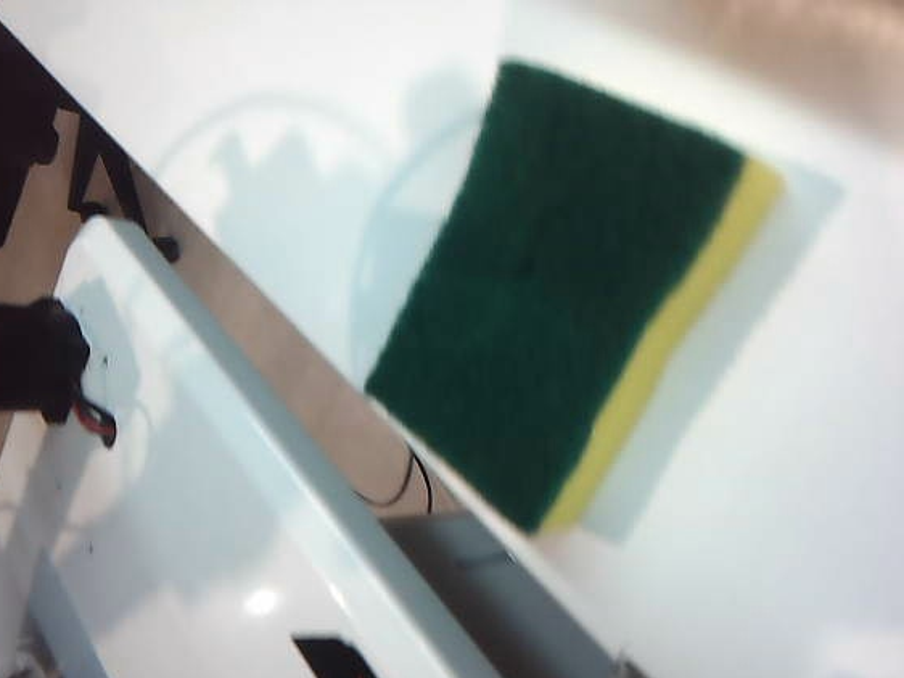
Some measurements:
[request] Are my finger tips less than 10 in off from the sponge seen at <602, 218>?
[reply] yes
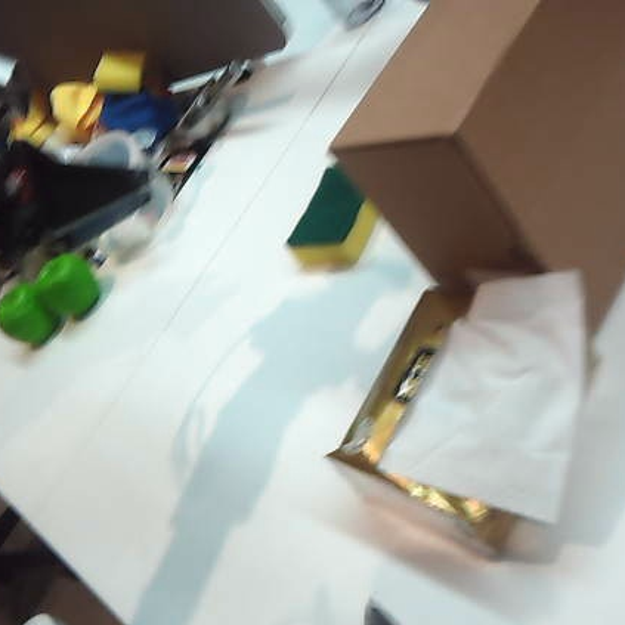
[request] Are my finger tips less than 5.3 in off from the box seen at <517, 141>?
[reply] no
